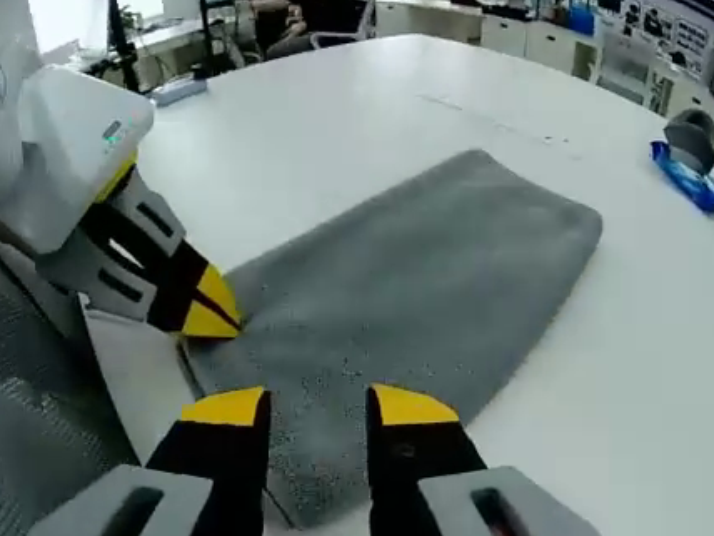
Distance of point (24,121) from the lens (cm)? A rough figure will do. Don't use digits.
Seven centimetres
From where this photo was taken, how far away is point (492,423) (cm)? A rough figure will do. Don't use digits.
Eighteen centimetres
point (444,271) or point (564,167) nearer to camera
Point (444,271)
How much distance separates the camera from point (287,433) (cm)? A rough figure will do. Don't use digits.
Eighteen centimetres
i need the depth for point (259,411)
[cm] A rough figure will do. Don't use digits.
Nine centimetres
